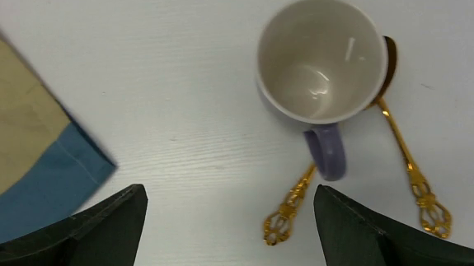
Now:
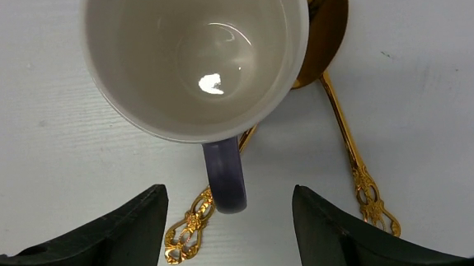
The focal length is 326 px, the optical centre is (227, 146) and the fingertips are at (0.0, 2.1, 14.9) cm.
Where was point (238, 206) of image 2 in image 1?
[341, 176]
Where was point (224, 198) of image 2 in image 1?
[331, 169]
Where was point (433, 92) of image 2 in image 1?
[464, 111]
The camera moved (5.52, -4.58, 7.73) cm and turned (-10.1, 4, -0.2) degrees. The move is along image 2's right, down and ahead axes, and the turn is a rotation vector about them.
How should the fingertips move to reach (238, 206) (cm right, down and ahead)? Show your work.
In image 1: (341, 176)
Lens distortion: small
With the camera's turn undone = (341, 176) rotated by (10.1, -4, 0.2) degrees = (316, 119)
Disparity in y = 119 - 206 = -87 px
Pixels from centre = 119 - 146 = -27 px
Depth = (focal length * move down - pixels from centre * move ahead) / disparity = (326 * (-4.58) - (-27) * 7.73) / (-87) = (-1493.08 - (-208.71)) / (-87) = -1284.37 / (-87) = 14.8 cm
Right of the camera = (x - centre x) * depth / focal length = (238 - 227) * 14.8 / 326 = 0.5 cm
Down from the camera = (y - centre y) * depth / focal length = (206 - 146) * 14.8 / 326 = 2.7 cm
From the fingertips = (right, down, depth) - fingertips = (0.5, 2.7, 14.8) - (0.0, 2.1, 14.9) = (0.5, 0.6, -0.1) cm
Between the fingers? yes
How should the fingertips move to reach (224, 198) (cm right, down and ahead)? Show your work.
In image 1: (331, 169)
Lens distortion: small
With the camera's turn undone = (331, 169) rotated by (10.1, -4, 0.2) degrees = (307, 112)
Disparity in y = 112 - 198 = -86 px
Pixels from centre = 112 - 146 = -34 px
Depth = (focal length * move down - pixels from centre * move ahead) / disparity = (326 * (-4.58) - (-34) * 7.73) / (-86) = (-1493.08 - (-262.82)) / (-86) = -1230.26 / (-86) = 14.3 cm
Right of the camera = (x - centre x) * depth / focal length = (224 - 227) * 14.3 / 326 = -0.1 cm
Down from the camera = (y - centre y) * depth / focal length = (198 - 146) * 14.3 / 326 = 2.3 cm
From the fingertips = (right, down, depth) - fingertips = (-0.1, 2.3, 14.3) - (0.0, 2.1, 14.9) = (-0.1, 0.2, -0.6) cm
Between the fingers? yes
